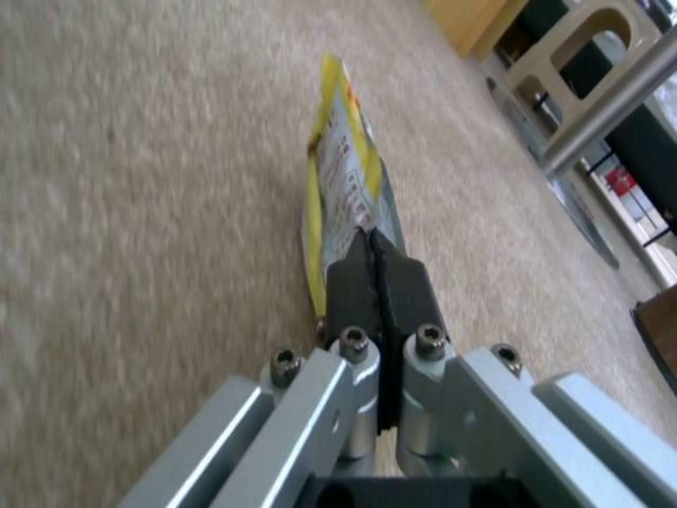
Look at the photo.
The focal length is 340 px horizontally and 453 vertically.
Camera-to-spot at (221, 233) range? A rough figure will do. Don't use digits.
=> Fourteen centimetres.
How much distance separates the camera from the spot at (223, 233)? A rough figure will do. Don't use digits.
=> Fourteen centimetres.
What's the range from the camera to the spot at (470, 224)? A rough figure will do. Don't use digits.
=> Thirty-four centimetres.
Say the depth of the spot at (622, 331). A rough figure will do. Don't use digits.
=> Fifty-eight centimetres.
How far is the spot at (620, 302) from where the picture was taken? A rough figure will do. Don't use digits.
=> Seventy-two centimetres.
